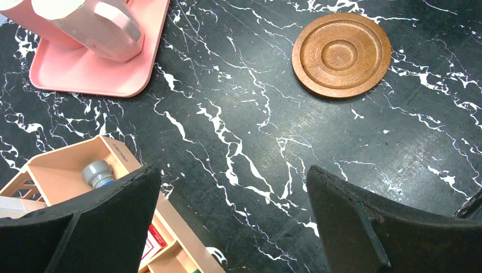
In the gripper's forward direction, the gap from the tips to the grey cylinder measures 77 mm.
The lateral correction needed for the grey cylinder is to the left.
The hand is nearer to either the pink tray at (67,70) or the ringed brown coaster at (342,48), and that one is the ringed brown coaster.
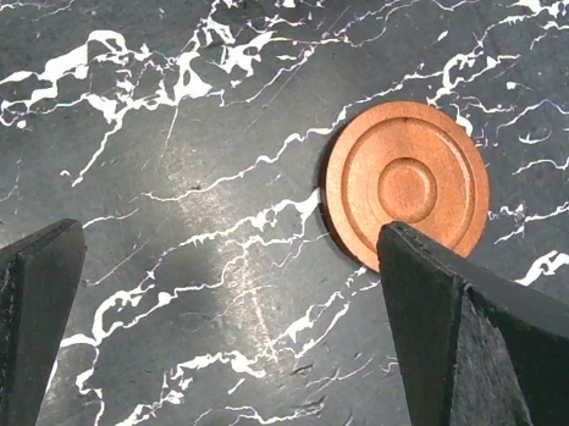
In the gripper's forward direction, the gap from the tips to the brown ringed coaster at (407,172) measures 126 mm.
The lateral correction needed for the brown ringed coaster is to the right.
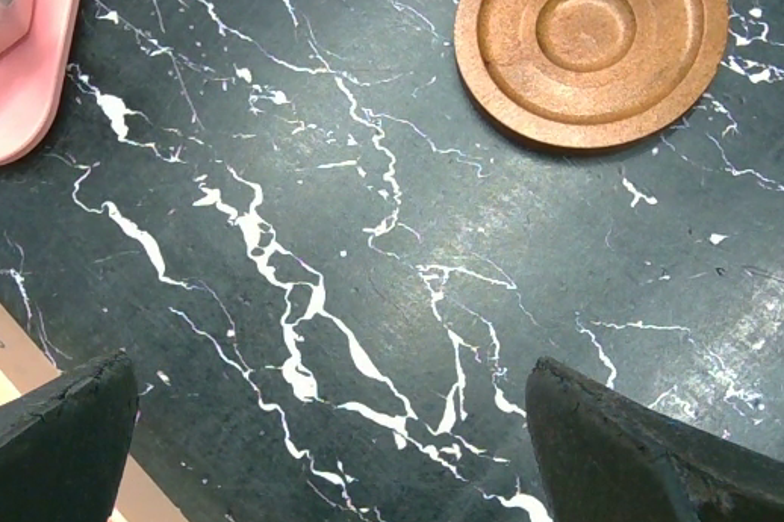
In the gripper's forward direction, the gap from the tips to the ringed brown coaster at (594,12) measures 185 mm.
The lateral correction needed for the ringed brown coaster is to the right.
